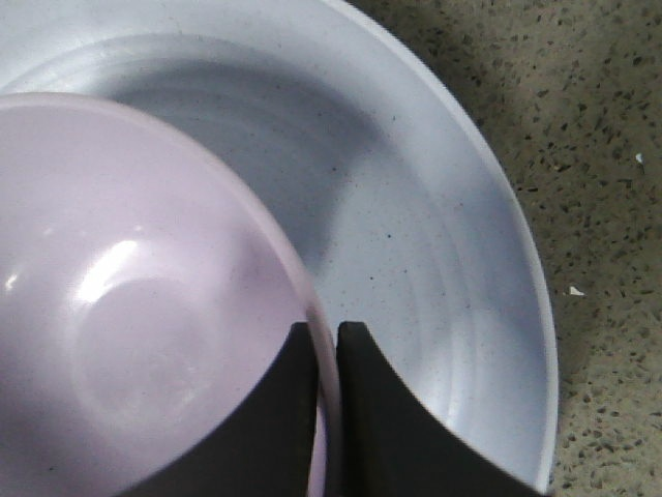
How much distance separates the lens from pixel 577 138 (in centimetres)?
15.1

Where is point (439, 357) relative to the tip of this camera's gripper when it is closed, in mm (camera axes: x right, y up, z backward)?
(30, -5, -23)

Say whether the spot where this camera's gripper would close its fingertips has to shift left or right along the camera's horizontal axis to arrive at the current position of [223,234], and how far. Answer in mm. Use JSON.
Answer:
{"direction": "left", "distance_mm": 30}

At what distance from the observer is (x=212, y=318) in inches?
5.91

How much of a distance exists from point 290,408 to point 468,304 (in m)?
0.073

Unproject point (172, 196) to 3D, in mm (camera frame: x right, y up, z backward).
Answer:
(-43, 10, -137)

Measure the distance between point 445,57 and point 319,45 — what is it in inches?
1.61

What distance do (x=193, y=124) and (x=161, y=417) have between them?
0.088m

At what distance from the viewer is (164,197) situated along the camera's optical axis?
138 mm

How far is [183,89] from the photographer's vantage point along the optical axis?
15.4 centimetres

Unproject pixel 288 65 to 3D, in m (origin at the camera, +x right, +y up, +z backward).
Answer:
(-0.013, 0.048, -0.146)

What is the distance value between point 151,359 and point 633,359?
5.55 inches

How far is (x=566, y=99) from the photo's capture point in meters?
0.151

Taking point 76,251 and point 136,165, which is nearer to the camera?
point 136,165

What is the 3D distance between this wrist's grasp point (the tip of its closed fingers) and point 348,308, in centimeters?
3.0

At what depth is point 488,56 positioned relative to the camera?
0.154 metres

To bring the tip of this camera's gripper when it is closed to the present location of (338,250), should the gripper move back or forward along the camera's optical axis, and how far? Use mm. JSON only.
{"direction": "forward", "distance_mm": 29}

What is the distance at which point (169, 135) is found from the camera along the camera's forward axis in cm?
11.2

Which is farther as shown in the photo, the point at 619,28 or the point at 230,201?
the point at 619,28

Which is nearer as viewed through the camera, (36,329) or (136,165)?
(136,165)

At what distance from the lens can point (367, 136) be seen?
14.3 centimetres

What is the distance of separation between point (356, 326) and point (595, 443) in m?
0.090

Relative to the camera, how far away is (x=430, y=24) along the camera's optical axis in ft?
0.513

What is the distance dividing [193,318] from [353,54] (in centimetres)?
8.8

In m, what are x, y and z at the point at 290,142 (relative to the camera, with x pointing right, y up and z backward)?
(-0.013, 0.027, -0.151)
